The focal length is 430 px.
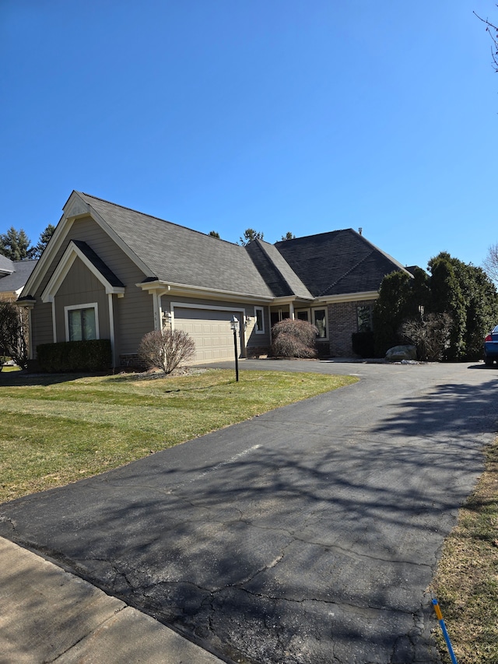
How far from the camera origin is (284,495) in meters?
4.25

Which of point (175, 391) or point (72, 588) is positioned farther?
point (175, 391)

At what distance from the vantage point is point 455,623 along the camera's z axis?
2.33m

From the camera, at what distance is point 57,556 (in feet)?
10.9

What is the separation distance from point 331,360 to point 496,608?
17004mm

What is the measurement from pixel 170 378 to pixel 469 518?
10.9 metres

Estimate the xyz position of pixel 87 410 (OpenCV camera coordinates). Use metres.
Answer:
(-3.39, 1.65, 9.09)

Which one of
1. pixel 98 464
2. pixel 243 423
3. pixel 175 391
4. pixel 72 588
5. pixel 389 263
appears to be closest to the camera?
pixel 72 588

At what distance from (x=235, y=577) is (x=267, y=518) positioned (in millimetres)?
903

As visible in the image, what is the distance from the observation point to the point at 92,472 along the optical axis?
208 inches

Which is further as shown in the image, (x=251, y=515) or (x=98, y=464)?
(x=98, y=464)

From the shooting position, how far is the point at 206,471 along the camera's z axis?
16.6ft

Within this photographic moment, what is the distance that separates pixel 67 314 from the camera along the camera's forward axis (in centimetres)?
1816

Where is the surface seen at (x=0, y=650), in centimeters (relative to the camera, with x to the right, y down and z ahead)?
(-136, 174, 238)

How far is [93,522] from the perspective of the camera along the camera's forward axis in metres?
3.88

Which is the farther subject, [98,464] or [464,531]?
[98,464]

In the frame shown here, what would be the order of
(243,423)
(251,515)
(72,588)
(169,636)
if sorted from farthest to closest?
(243,423) → (251,515) → (72,588) → (169,636)

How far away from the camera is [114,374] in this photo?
628 inches

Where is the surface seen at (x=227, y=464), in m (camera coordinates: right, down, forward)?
(-0.26, 1.61, 5.29)

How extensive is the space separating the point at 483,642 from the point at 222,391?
341 inches

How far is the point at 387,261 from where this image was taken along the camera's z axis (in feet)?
75.5

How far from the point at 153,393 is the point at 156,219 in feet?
40.8

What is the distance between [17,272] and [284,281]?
26.8m
